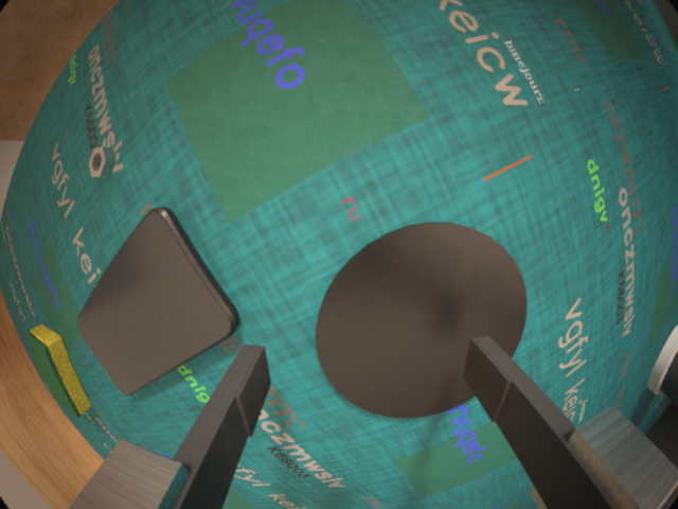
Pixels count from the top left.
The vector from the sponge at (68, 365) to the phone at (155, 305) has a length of 19.1 centimetres.
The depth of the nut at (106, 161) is 9.0 centimetres.
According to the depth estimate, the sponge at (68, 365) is 13.3 centimetres from the camera.
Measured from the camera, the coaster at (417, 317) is 10.1 centimetres away.
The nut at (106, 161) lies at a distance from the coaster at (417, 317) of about 17.1 centimetres.
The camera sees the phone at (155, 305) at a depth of 10.4 centimetres.
